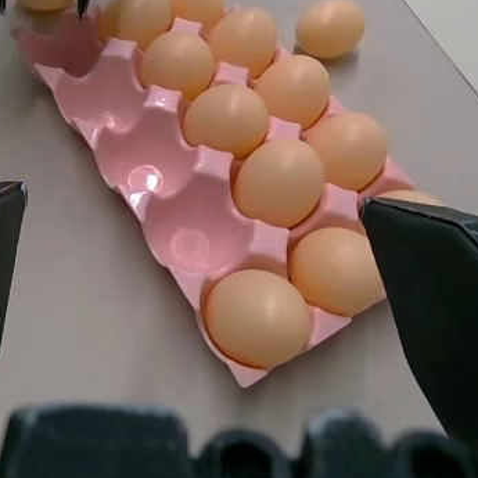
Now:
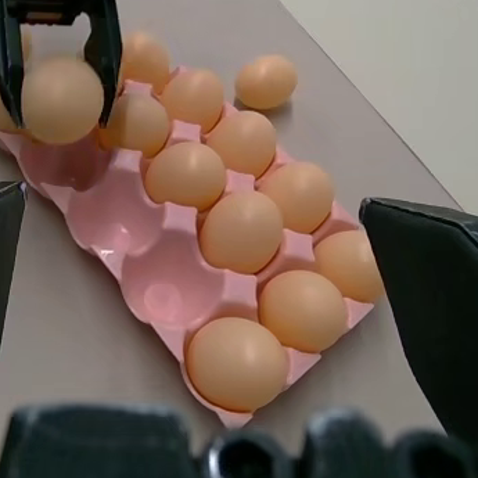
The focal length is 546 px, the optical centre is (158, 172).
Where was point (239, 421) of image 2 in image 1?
[253, 377]
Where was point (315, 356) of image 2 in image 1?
[344, 319]
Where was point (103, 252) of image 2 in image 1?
[129, 193]
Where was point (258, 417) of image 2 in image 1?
[277, 373]
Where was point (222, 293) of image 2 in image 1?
[250, 244]
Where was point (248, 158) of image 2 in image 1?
[297, 106]
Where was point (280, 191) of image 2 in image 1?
[326, 143]
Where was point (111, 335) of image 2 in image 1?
[134, 278]
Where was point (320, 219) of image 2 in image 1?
[371, 176]
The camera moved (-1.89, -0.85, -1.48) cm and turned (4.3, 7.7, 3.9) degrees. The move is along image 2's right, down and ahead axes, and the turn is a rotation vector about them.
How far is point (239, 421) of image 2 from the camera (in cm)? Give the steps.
In image 1: (253, 377)
Lens distortion: small
With the camera's turn undone = (253, 377) rotated by (-4.3, -7.7, -3.9) degrees = (196, 417)
Disparity in x = 196 - 239 = -43 px
Pixels from centre = 196 - 158 = 38 px
Depth = (focal length · move right - pixels from centre · move ahead) / disparity = (546 · (-1.89) - 38 · (-1.48)) / (-43) = (-1031.94 - (-56.24)) / (-43) = -975.7 / (-43) = 22.7 cm
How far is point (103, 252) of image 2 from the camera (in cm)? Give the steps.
In image 1: (129, 193)
Lens distortion: small
With the camera's turn undone = (129, 193) rotated by (-4.3, -7.7, -3.9) degrees = (57, 239)
Disparity in x = 57 - 103 = -46 px
Pixels from centre = 57 - 158 = -101 px
Depth = (focal length · move right - pixels from centre · move ahead) / disparity = (546 · (-1.89) - (-101) · (-1.48)) / (-46) = (-1031.94 - 149.48) / (-46) = -1181.42 / (-46) = 25.7 cm
